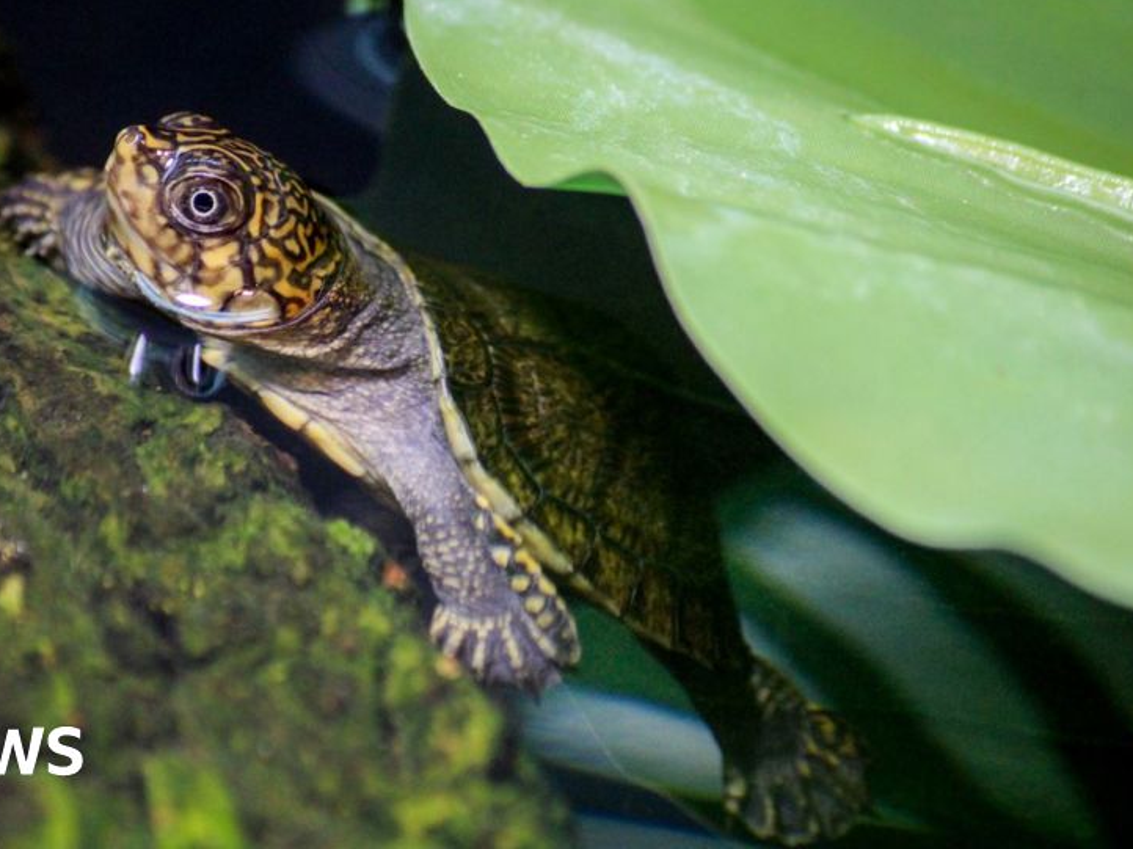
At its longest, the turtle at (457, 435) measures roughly 11.5 cm.
